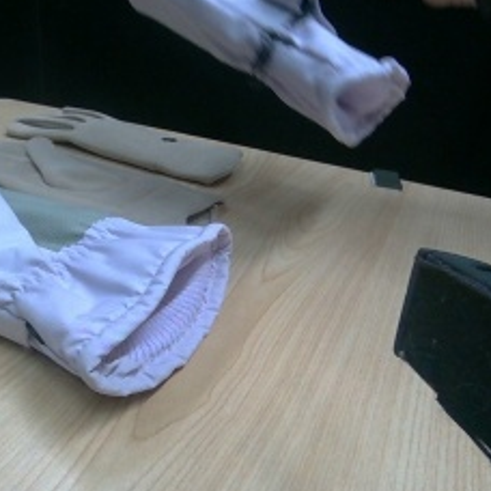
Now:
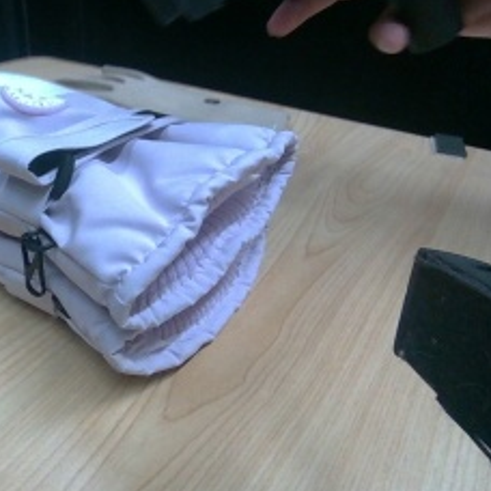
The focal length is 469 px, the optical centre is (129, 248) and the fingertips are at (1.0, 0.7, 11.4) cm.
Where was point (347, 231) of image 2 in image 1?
[299, 258]
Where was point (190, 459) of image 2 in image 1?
[161, 475]
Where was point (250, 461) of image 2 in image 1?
[219, 474]
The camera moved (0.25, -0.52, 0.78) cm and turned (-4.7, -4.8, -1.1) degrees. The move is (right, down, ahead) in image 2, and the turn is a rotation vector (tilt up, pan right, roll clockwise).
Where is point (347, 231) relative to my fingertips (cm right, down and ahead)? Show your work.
In image 1: (299, 258)
Lens distortion: small
Without the rotation = (299, 258) rotated by (4.7, 4.8, 1.1) degrees = (345, 223)
Shift in y = 223 − 231 = -8 px, too small to triangulate
Estimated depth ≈ 26.2 cm
Right of the camera = (x − centre x) × depth ÷ focal length = (347 − 129) × 26.2 ÷ 469 = 12.2 cm
Down from the camera = (y − centre y) × depth ÷ focal length = (231 − 248) × 26.2 ÷ 469 = -0.9 cm
From the fingertips = (right, down, depth) − fingertips = (12.2, -0.9, 26.2) − (1.0, 0.7, 11.4) = (11.2, -1.6, 14.8) cm
Would the fingertips close on that exact spot? no
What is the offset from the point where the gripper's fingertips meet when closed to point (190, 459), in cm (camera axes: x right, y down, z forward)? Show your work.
In image 1: (161, 475)
Lens distortion: small
Without the rotation = (161, 475) rotated by (4.7, 4.8, 1.1) degrees = (195, 432)
Shift in y = 432 − 459 = -27 px
Pixels from centre = 432 − 248 = 184 px
Depth = (focal length × move down − pixels from centre × move ahead) ÷ shift = (469 × (-0.52) − 184 × 0.78) ÷ (-27) = (-243.88 − 143.52) ÷ (-27) = -387.4 ÷ (-27) = 14.3 cm
Right of the camera = (x − centre x) × depth ÷ focal length = (190 − 129) × 14.3 ÷ 469 = 1.9 cm
Down from the camera = (y − centre y) × depth ÷ focal length = (459 − 248) × 14.3 ÷ 469 = 6.4 cm
From the fingertips = (right, down, depth) − fingertips = (1.9, 6.4, 14.3) − (1.0, 0.7, 11.4) = (0.9, 5.7, 2.9) cm
Would the fingertips close on that exact spot? no
